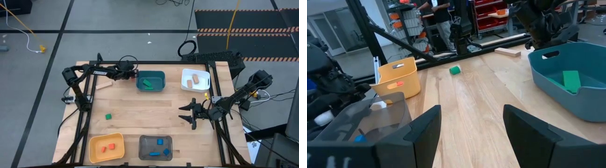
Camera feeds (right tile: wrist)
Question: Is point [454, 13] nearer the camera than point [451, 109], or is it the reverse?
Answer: Point [451, 109]

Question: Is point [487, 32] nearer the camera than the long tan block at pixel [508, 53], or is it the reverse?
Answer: The long tan block at pixel [508, 53]

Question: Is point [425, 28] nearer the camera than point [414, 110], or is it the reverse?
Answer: Point [414, 110]

